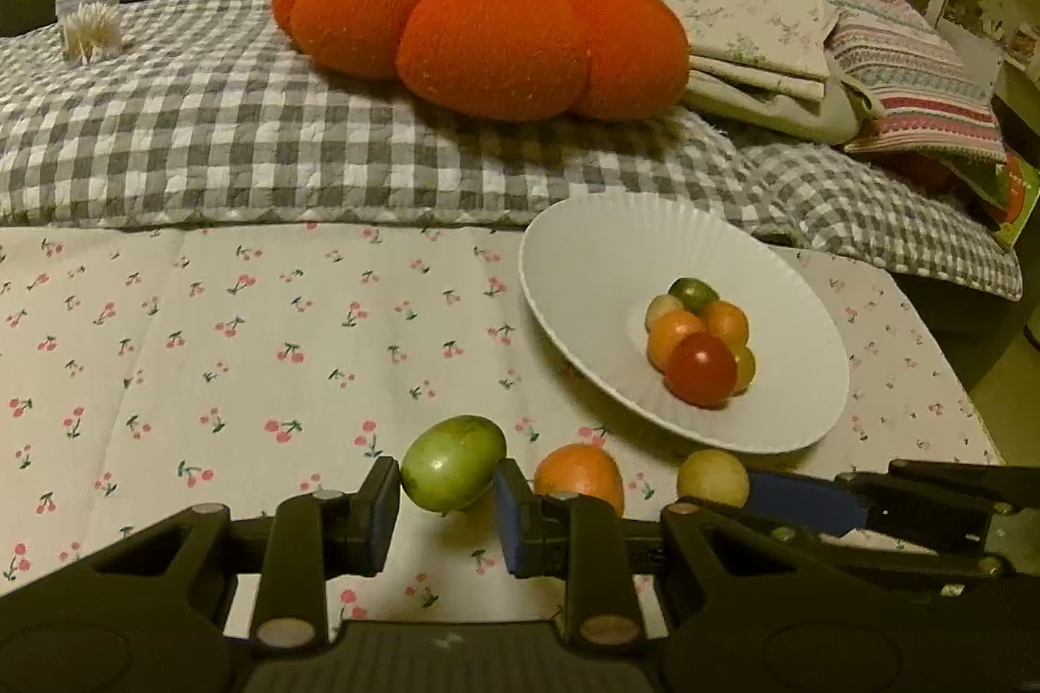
<question>Seen from the camera, which direction should I sweep my arm to get from the red tomato at 702,366 over to the green tomato at 447,466: right or left? Return JSON.</question>
<answer>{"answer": "left"}</answer>
<question>If the red tomato at 702,366 is the target, which direction of camera turn would correct the aim, right or left? Return JSON.</question>
<answer>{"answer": "right"}</answer>
<question>For which would a laser rangefinder at the camera measure a shorter light flight time: the red tomato at 702,366 or the green tomato at 447,466? Return JSON.</question>
<answer>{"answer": "the green tomato"}</answer>
